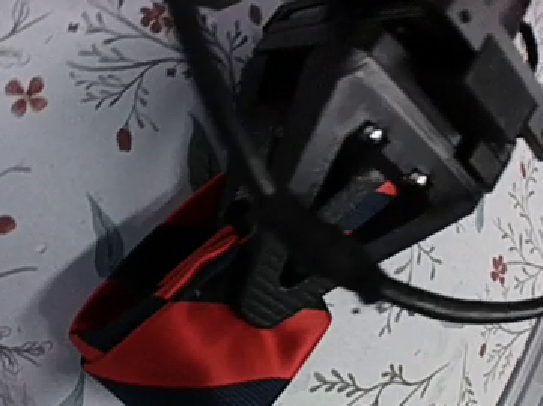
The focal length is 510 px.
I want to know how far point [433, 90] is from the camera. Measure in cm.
Its depth is about 13.1 centimetres.
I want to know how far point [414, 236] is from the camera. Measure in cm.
Its depth is about 15.3 centimetres.
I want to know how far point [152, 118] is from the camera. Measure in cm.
Its depth is about 17.2 centimetres.
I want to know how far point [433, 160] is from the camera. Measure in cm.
Its depth is about 13.9 centimetres.
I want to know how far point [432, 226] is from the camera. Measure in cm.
Its depth is about 15.2 centimetres.
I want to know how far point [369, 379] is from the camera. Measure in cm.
Its depth is about 21.1 centimetres.
